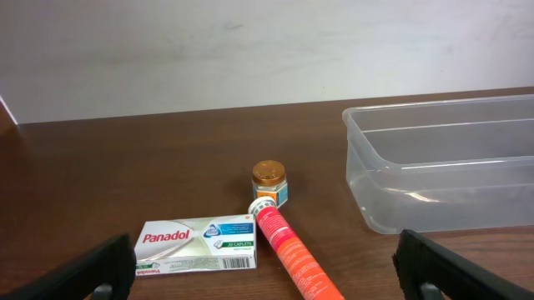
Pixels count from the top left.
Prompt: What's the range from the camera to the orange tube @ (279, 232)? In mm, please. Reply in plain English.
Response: The orange tube @ (279, 232) has a depth from the camera of 271mm.

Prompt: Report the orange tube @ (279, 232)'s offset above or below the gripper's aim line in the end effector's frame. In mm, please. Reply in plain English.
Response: The up/down offset of the orange tube @ (279, 232) from the tool axis, in the tool frame, is 120mm down.

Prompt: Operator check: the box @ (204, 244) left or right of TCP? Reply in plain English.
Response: The box @ (204, 244) is positioned to the gripper's left.

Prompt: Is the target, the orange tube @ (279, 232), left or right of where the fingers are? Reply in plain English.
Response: The lateral correction needed for the orange tube @ (279, 232) is to the right.

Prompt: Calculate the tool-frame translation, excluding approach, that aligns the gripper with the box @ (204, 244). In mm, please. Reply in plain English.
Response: Aligning the claw with the box @ (204, 244) in the gripper's frame takes 60mm left and 127mm down.

